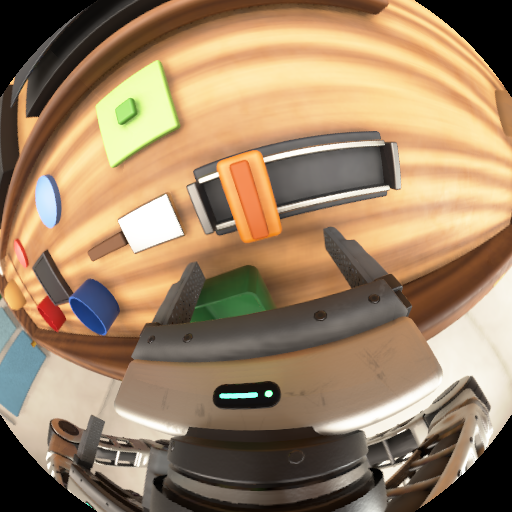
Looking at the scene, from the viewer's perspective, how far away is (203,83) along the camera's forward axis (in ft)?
0.314

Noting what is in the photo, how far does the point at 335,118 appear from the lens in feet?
0.362

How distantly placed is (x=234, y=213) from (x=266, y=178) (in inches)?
1.04

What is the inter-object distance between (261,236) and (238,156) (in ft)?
0.150

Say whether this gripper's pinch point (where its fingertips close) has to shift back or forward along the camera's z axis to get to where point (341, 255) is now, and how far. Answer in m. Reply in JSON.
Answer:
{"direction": "back", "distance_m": 0.045}

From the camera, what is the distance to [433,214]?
5.71 inches

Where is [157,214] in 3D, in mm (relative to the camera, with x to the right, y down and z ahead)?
(-88, -37, 144)

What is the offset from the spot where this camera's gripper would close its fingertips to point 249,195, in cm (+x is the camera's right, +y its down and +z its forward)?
(-0.7, -3.0, -6.4)

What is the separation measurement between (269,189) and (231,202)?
2.2cm

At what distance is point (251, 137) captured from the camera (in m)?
0.122

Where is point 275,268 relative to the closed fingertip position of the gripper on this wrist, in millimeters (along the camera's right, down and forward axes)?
(16, 14, 29)

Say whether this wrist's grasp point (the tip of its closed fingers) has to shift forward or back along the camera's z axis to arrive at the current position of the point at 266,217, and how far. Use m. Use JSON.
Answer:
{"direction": "back", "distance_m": 0.052}

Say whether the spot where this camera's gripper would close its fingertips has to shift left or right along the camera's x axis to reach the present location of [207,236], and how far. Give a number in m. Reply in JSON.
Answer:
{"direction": "left", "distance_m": 0.049}

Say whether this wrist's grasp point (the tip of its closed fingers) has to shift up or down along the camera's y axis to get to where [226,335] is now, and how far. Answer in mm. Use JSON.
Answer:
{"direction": "down", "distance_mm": 29}

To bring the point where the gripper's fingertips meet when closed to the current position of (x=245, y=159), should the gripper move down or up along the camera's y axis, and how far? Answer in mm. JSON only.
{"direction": "up", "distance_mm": 49}

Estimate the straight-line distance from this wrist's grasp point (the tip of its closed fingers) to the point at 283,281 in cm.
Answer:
5.3

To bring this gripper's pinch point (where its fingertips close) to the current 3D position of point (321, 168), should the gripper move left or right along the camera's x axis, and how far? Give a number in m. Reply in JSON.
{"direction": "right", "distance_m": 0.046}

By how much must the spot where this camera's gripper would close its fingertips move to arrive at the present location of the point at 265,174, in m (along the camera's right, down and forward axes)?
(0.001, -0.042, -0.063)

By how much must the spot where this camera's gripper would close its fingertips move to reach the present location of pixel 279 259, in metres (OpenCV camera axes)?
(0.019, 0.004, 0.024)

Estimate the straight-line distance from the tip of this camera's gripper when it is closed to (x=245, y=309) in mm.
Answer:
85
